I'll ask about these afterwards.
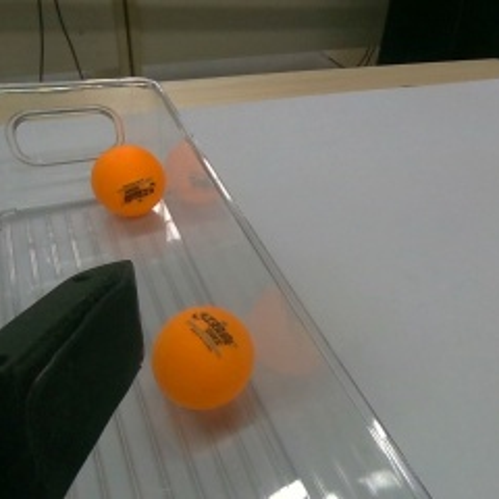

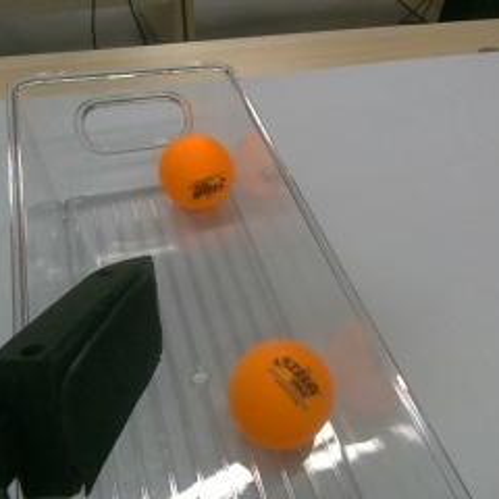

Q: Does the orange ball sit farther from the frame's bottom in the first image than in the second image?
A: yes
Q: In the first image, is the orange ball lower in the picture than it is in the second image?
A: no
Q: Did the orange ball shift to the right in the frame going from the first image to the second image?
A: yes
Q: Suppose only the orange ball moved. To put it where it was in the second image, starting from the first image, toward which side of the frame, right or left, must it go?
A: right
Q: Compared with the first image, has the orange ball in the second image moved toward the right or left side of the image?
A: right
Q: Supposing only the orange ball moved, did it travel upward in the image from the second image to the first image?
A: yes
